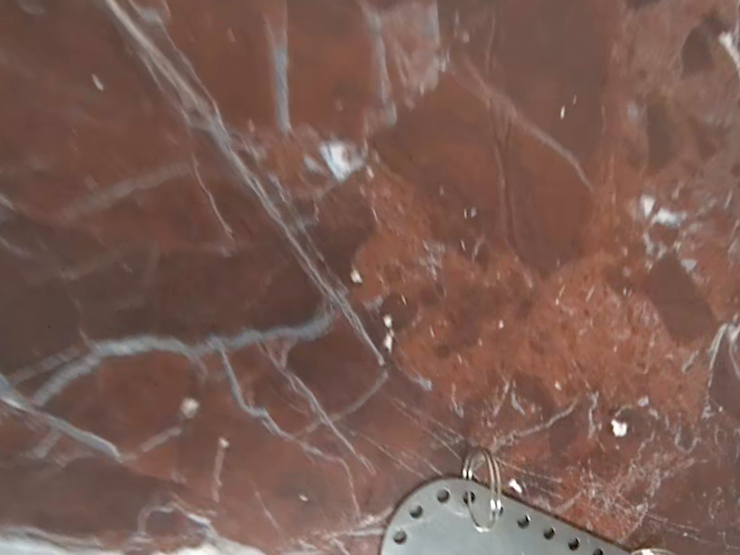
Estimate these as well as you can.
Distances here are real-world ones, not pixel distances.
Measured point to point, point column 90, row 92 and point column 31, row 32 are 1.9 cm apart.
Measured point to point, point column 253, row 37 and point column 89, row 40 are 4.3 cm apart.
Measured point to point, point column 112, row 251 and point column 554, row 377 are 13.7 cm apart.
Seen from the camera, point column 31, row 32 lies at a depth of 17.3 cm.
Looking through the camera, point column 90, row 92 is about 17.5 cm away.
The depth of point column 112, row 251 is 17.1 cm.
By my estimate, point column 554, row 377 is 19.6 cm from the camera.
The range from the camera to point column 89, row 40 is 17.6 cm.
